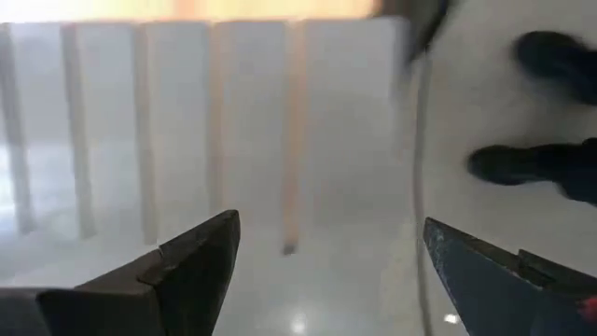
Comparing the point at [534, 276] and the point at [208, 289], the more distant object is the point at [208, 289].
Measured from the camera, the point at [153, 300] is 5.9 cm away.
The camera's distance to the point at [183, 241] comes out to 8.0 cm.
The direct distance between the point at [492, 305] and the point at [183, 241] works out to 7.9 cm.
